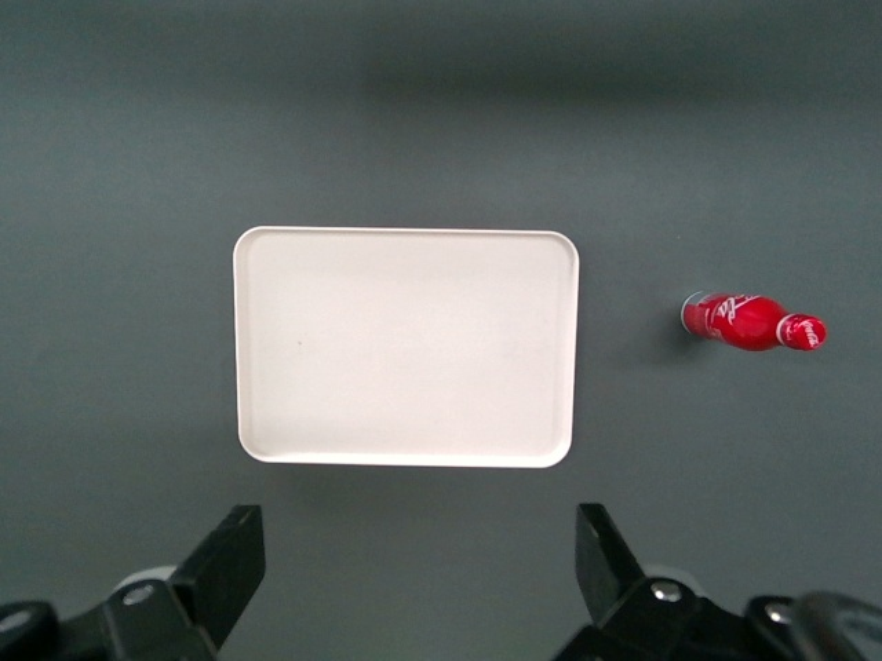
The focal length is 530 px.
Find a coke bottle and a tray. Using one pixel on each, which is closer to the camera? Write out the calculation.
Coke bottle: at (751, 321), depth: about 45.3 cm
Tray: at (263, 344), depth: about 59.3 cm
Depths: 45.3 < 59.3
Closer: coke bottle
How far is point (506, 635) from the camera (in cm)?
62.8
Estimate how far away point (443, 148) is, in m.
0.573
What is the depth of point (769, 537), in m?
0.613
